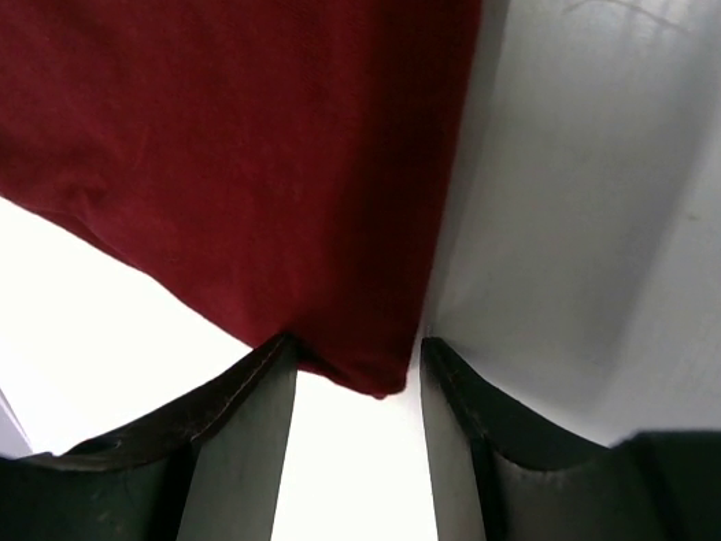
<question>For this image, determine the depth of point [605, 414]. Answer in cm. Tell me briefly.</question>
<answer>12.7 cm.</answer>
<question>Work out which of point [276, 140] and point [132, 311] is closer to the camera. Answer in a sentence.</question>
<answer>The closer one is point [276, 140].</answer>
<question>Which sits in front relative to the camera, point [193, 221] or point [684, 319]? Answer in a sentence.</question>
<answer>That would be point [684, 319].</answer>
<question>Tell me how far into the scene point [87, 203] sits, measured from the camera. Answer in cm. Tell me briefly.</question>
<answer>18.4 cm.</answer>
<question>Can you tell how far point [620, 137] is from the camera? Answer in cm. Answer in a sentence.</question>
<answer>It's 9.6 cm away.</answer>
